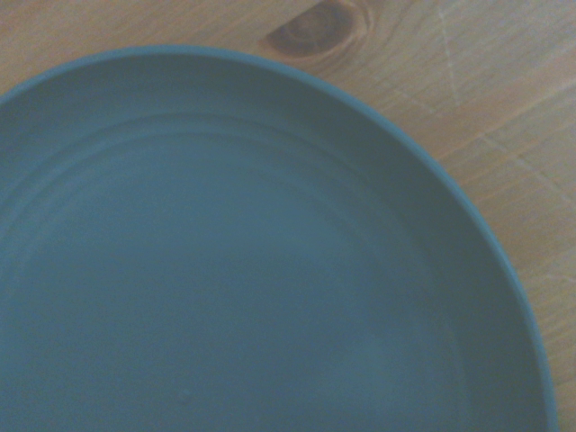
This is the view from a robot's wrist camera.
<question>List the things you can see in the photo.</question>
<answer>A plate and a wooden surface</answer>
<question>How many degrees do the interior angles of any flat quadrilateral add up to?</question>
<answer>360 degrees</answer>
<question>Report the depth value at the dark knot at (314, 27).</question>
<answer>around 163 millimetres</answer>
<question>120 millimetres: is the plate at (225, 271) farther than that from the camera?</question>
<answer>yes</answer>
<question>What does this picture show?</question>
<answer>It shows part of a round, blue-grey plate or shallow dish resting on a light wooden surface with a dark knot.</answer>
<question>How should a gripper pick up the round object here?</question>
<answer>Grasp it by its raised rim and keep it level as it lifts.</answer>
